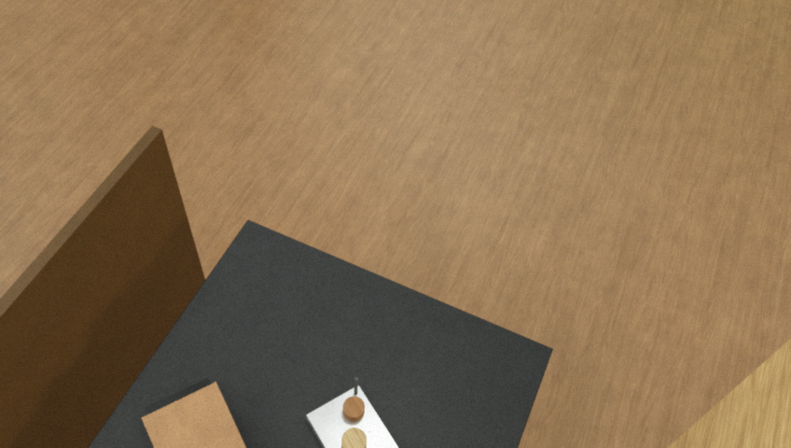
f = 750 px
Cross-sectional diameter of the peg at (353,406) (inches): 1.3 inches
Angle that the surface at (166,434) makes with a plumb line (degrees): 74°
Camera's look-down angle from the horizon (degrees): 55°
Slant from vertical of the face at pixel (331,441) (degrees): 90°
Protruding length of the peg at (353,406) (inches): 0.8 inches
